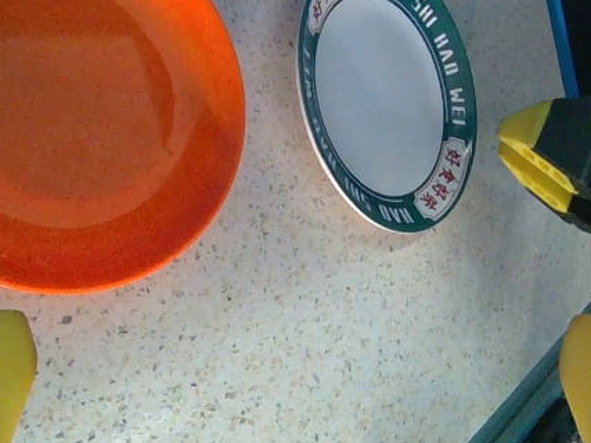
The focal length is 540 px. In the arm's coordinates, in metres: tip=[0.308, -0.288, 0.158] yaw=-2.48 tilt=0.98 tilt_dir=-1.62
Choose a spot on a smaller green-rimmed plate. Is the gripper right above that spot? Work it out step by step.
Smaller green-rimmed plate: at (385, 76)
Spot straight below the gripper: (40, 299)
Offset right in the picture ≈ 0.209 m
Offset up in the picture ≈ 0.132 m
Picture right, in the arm's axes = (cos(yaw), sin(yaw)) = (cos(-2.48), sin(-2.48)) = (-0.789, -0.614)
Picture up, in the arm's axes = (-sin(yaw), cos(yaw)) = (0.614, -0.789)
Move = offset right × picture right + offset up × picture up = 0.209 × (-0.789, -0.614) + 0.132 × (0.614, -0.789) = (-0.084, -0.232) m
New position = tip + move = (0.308, -0.288) + (-0.084, -0.232) = (0.224, -0.520) m
Length of the move = √((-0.084)² + (-0.232)²) = 0.247 m
Lined up (within 0.02 m)? 0.247 ≥ 0.02, so no
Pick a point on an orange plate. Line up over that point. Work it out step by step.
Orange plate: at (43, 78)
Spot straight below the gripper: (40, 299)
Offset right in the picture ≈ -0.002 m
Offset up in the picture ≈ 0.082 m
Picture right, in the arm's axes = (cos(yaw), sin(yaw)) = (cos(-2.48), sin(-2.48)) = (-0.789, -0.614)
Picture up, in the arm's axes = (-sin(yaw), cos(yaw)) = (0.614, -0.789)
Move = offset right × picture right + offset up × picture up = -0.002 × (-0.789, -0.614) + 0.082 × (0.614, -0.789) = (0.052, -0.063) m
New position = tip + move = (0.308, -0.288) + (0.052, -0.063) = (0.360, -0.351) m
Length of the move = √(0.052² + (-0.063)²) = 0.082 m
Lined up before the move (within 0.02 m)? 0.082 ≥ 0.02, so no
